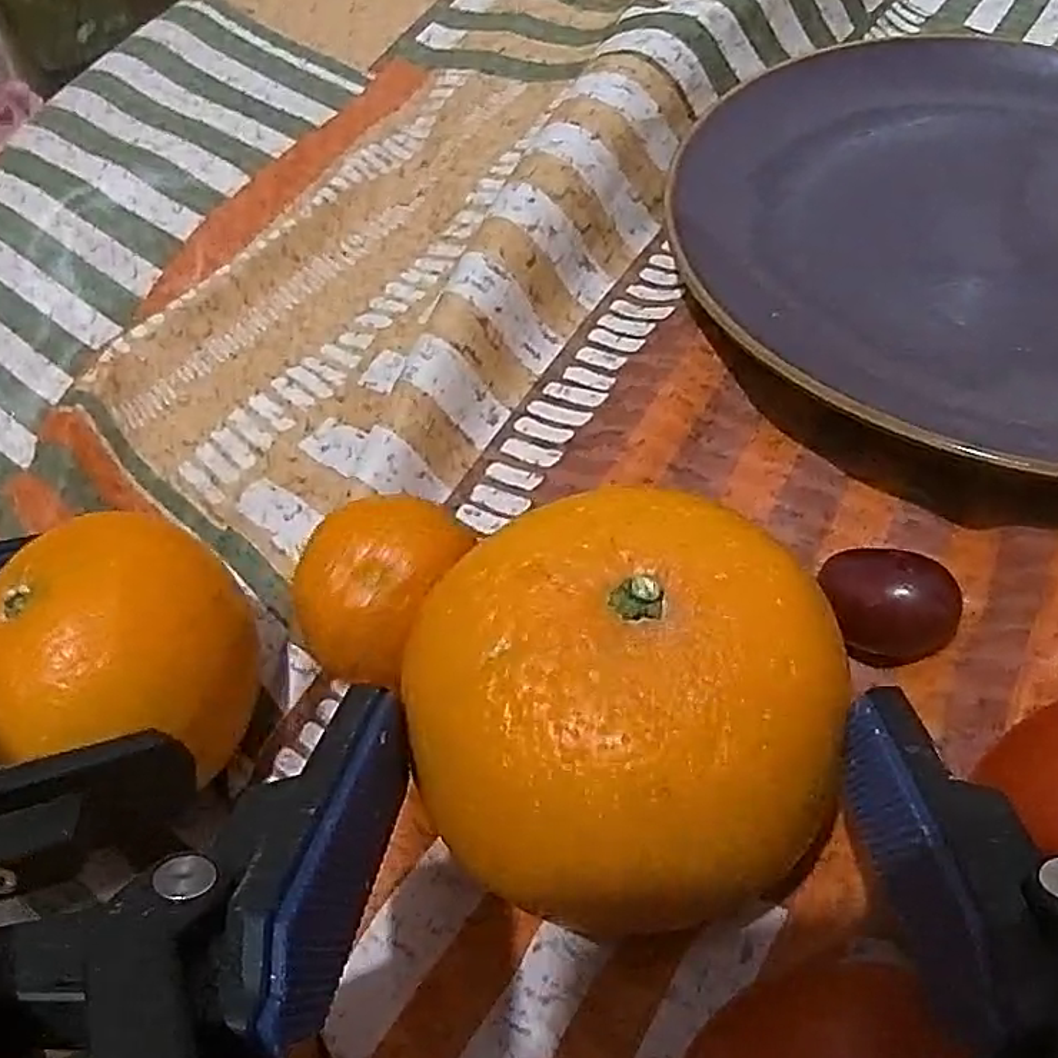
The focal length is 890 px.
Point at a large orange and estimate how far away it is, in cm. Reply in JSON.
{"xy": [625, 709], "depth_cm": 10.0}
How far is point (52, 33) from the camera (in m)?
1.10
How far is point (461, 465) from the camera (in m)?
0.17
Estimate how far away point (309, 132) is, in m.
0.29
